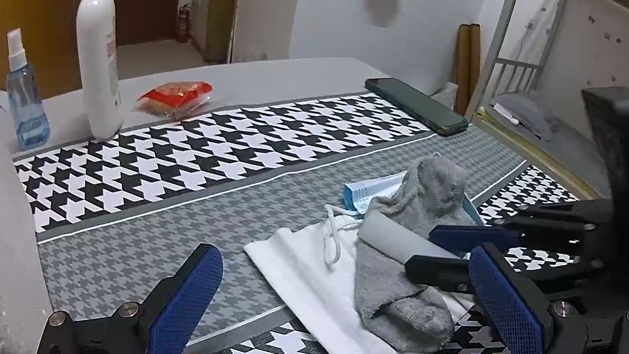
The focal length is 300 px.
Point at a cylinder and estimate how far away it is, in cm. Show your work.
Pixel: (397, 238)
Edge pixels: (397, 261), (414, 232)
Size in the image = √((414 − 397)² + (261 − 232)²) = 34 px
Actual size ≈ 2.2 cm
Distance from the camera = focal length × actual size / size in the image = 300 × 2.2 / 34 = 19.4 cm
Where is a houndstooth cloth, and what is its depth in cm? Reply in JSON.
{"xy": [196, 160], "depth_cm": 24.2}
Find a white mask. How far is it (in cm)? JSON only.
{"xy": [313, 286], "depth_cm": 16.7}
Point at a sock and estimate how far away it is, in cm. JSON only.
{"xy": [400, 286], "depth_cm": 16.6}
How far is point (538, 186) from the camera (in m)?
0.330
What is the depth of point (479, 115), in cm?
136.0
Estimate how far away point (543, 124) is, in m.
1.310
